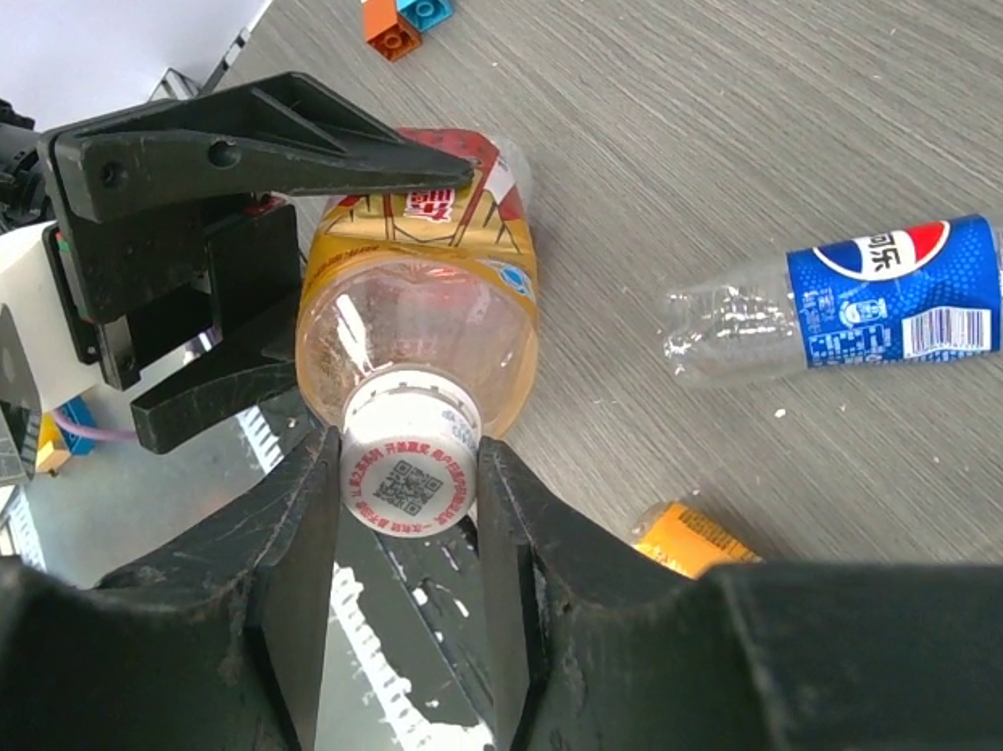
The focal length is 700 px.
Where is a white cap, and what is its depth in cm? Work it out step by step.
Position in the image: (410, 419)
Edge pixels: (401, 536), (417, 371)
Size in the image = sqrt((417 - 401)**2 + (536 - 371)**2) = 166 px
Real size ~ 3.4 cm
Depth = focal length * real size / size in the image = 700 * 3.4 / 166 = 14.3 cm
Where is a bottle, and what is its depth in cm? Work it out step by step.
Position in the image: (415, 340)
Edge pixels: (297, 333), (536, 333)
Size in the image = 536 - 297 = 239 px
Real size ~ 6.2 cm
Depth = focal length * real size / size in the image = 700 * 6.2 / 239 = 18.2 cm
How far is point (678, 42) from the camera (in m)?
0.430
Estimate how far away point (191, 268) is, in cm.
24.5
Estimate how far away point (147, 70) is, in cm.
74.4
